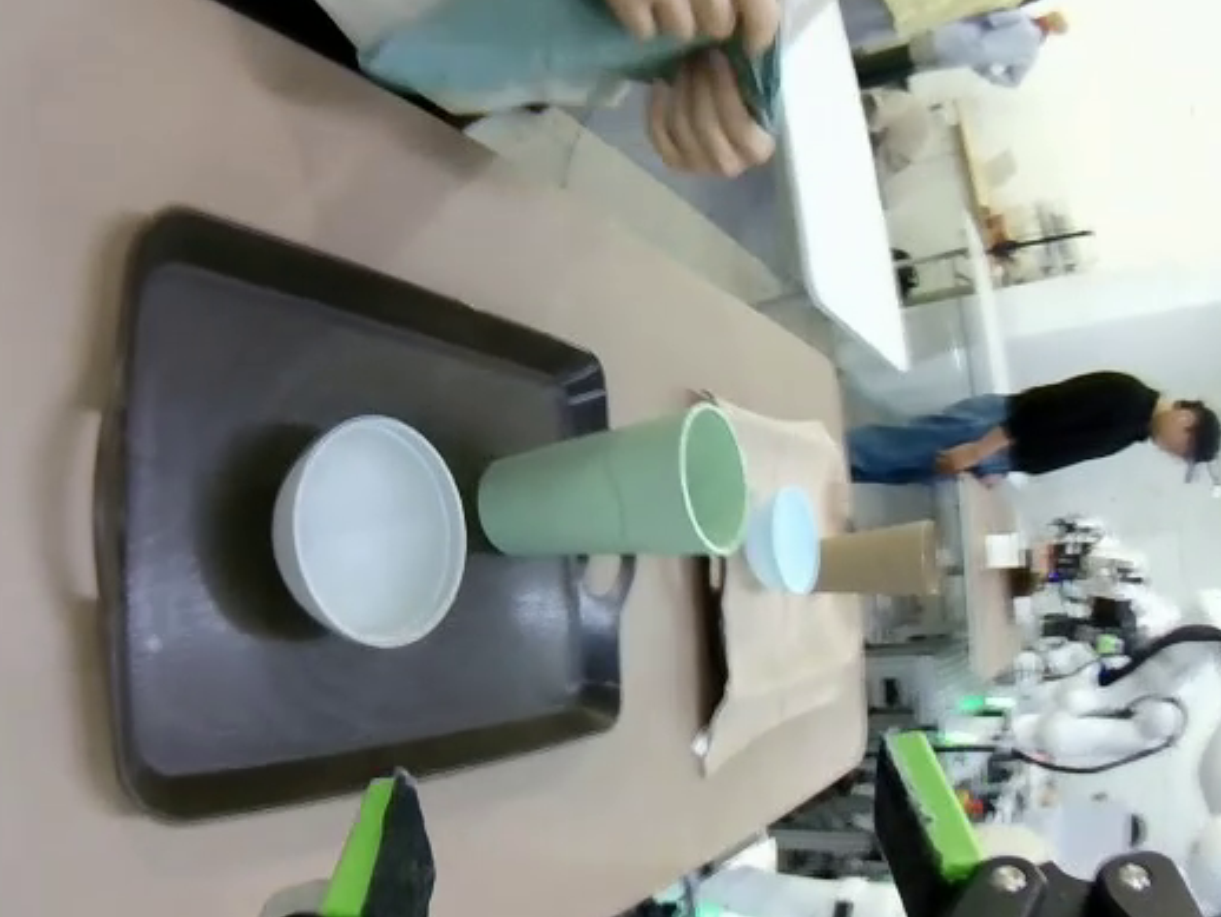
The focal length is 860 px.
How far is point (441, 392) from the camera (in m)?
0.600
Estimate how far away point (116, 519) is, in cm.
36.9
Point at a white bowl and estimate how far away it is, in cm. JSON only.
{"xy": [366, 533], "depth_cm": 46.8}
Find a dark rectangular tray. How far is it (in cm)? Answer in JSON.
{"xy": [258, 340], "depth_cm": 46.0}
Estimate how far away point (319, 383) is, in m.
0.498
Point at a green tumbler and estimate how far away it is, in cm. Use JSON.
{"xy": [656, 486], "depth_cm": 48.8}
